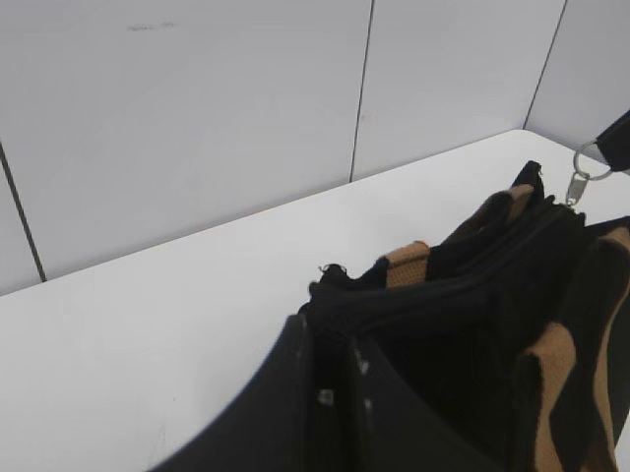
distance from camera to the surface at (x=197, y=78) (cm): 45.7
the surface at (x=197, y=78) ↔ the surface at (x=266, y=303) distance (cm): 22.3
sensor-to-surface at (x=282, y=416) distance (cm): 7.5
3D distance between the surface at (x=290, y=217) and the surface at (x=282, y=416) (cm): 49.9
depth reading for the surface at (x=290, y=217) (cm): 57.2
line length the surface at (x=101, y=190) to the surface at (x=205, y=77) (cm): 15.2
